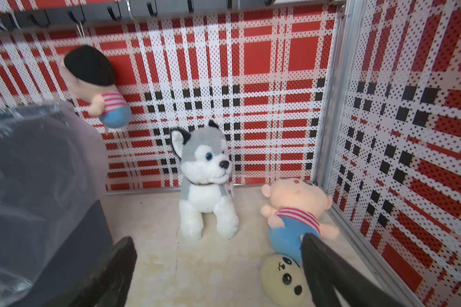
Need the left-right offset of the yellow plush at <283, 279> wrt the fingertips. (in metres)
Right 0.101 m.
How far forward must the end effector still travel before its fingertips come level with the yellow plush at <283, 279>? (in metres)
About 0.093 m.
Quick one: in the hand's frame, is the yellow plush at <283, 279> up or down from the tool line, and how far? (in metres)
Down 0.195 m.
